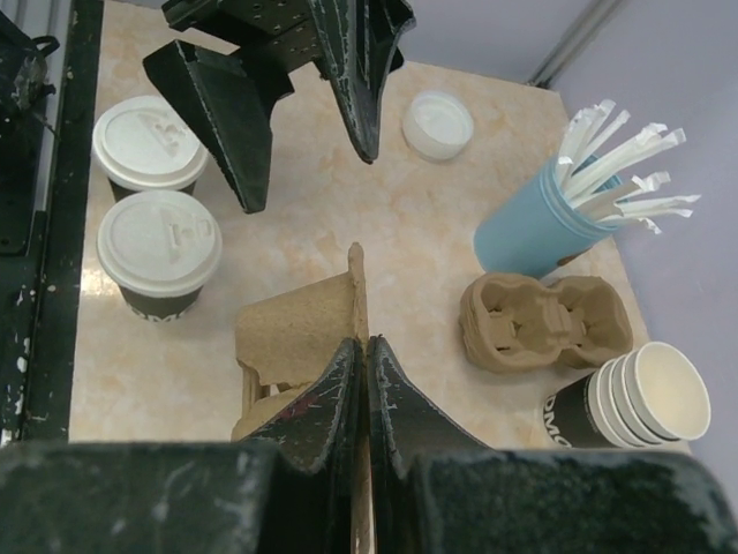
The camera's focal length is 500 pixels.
> The spot at pixel (231, 271) and the spot at pixel (691, 104): which of them is farther from the lens?
spot at pixel (691, 104)
> What's the camera depth reading for the spot at pixel (212, 130)? Answer in centimetres.
21.5
> Which of the spot at pixel (354, 231) and the spot at pixel (286, 369) is at the front, depth-wise?
spot at pixel (286, 369)
> Is it the spot at pixel (268, 281) or the spot at pixel (174, 293) that's closer to the camera?
spot at pixel (174, 293)
